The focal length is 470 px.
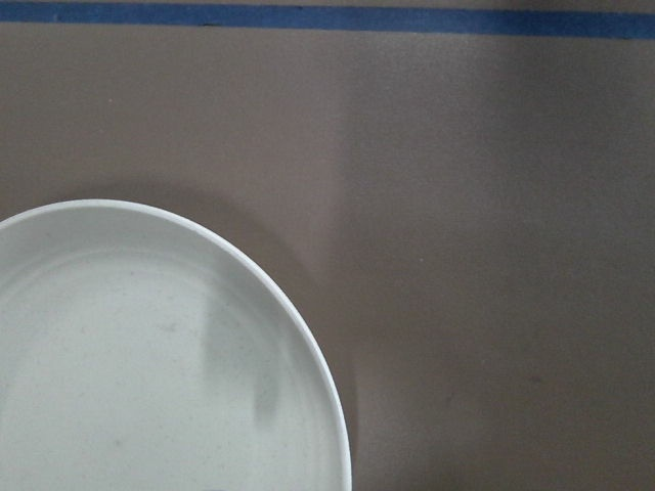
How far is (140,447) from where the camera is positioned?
0.652 feet

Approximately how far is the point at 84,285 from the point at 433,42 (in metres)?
0.179

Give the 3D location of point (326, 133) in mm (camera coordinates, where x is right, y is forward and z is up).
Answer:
(-1, 198, 46)

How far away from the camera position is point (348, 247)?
195mm

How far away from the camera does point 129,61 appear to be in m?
0.214

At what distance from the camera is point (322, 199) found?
197mm

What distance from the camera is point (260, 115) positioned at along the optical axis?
0.203 m

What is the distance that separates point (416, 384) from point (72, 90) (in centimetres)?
20.1

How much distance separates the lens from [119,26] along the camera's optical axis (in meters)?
0.215

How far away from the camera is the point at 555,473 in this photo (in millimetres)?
179

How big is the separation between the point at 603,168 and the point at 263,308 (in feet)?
0.465

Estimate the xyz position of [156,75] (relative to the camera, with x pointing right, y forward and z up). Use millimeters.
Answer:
(-77, 211, 75)

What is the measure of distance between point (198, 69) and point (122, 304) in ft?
0.353

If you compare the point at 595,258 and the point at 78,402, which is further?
the point at 78,402

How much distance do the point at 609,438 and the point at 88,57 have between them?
0.888 ft

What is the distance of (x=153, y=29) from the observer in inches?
8.36

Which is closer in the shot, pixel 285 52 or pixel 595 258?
pixel 595 258

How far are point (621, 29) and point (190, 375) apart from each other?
0.721ft

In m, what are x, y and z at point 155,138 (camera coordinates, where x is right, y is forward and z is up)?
(-0.077, 0.210, 0.047)

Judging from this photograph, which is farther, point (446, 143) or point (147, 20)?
point (147, 20)

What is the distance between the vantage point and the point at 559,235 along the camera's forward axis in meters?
0.182
